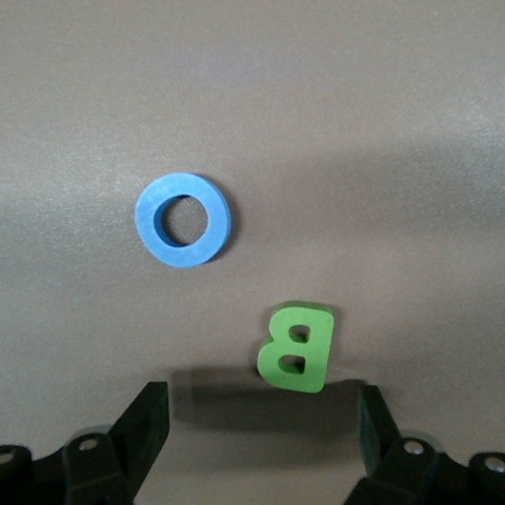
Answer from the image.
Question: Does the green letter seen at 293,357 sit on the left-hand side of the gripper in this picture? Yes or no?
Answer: No

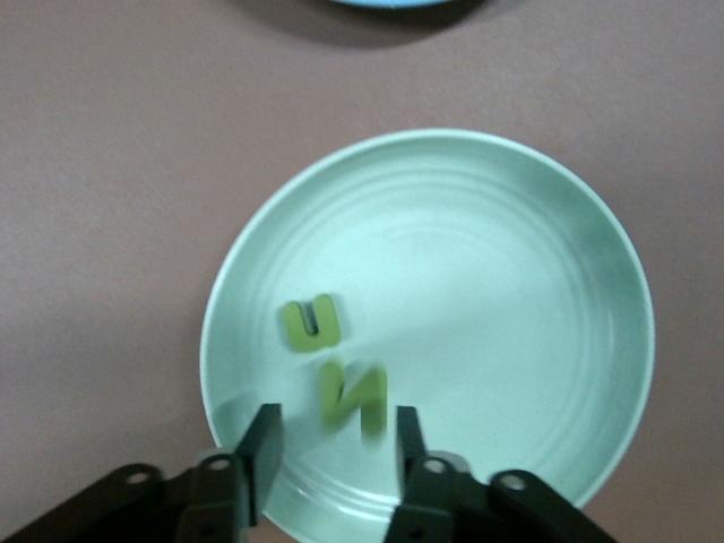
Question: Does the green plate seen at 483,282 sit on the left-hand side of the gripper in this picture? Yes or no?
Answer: No

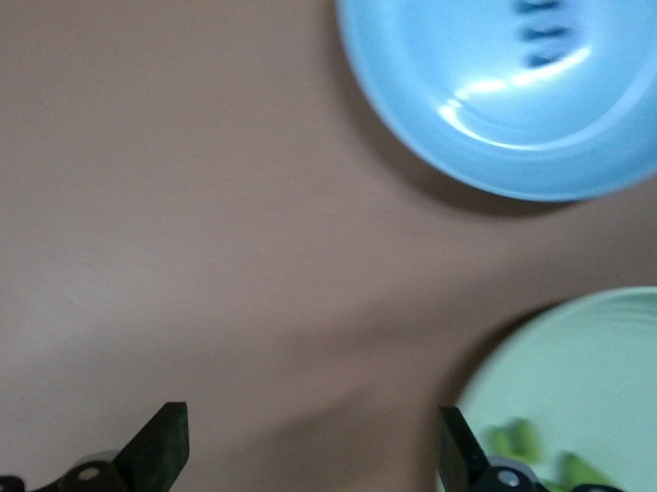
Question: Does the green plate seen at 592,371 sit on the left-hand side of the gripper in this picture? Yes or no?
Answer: No

